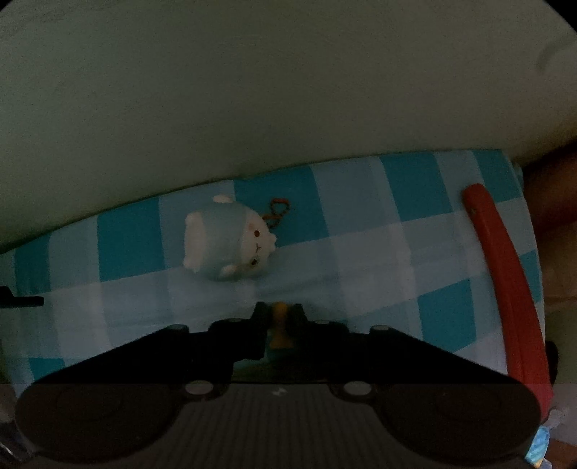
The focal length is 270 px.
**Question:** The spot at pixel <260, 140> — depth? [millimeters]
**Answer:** 140 millimeters

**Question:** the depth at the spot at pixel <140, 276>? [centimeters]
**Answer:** 16 centimeters

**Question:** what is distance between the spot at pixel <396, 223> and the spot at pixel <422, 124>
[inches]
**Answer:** 3 inches

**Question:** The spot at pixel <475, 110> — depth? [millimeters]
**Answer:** 129 millimeters

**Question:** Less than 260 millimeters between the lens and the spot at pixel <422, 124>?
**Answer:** yes

